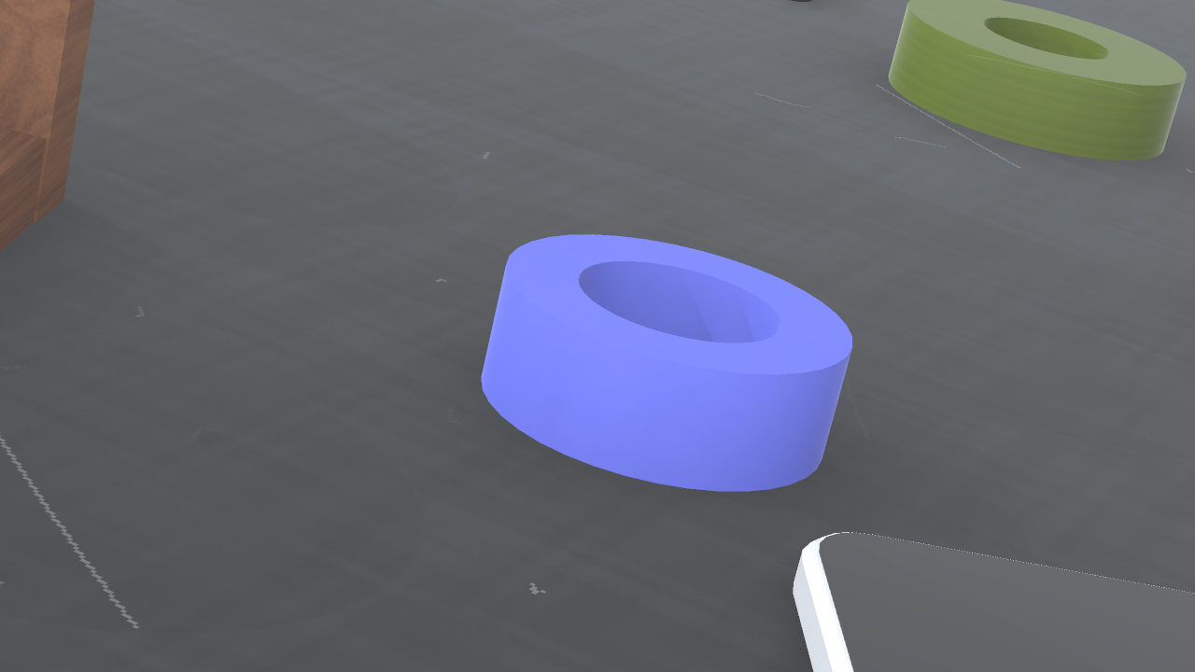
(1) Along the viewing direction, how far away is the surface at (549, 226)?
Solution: The surface at (549, 226) lies at roughly 48.6 cm from the camera.
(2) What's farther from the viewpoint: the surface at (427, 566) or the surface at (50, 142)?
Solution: Between the surface at (50, 142) and the surface at (427, 566), the one that lies farther from the camera is the surface at (50, 142).
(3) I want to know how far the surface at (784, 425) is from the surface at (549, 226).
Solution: The real-world distance between the surface at (784, 425) and the surface at (549, 226) is approximately 11.0 cm.
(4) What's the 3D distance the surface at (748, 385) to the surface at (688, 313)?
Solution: Between the surface at (748, 385) and the surface at (688, 313), the distance is 4.2 cm.
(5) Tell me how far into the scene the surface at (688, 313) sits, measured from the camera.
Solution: The surface at (688, 313) appears at a camera distance of 42.1 cm.
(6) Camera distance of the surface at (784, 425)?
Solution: The z-distance from the camera to the surface at (784, 425) is 38.8 cm.
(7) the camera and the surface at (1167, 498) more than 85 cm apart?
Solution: Nope
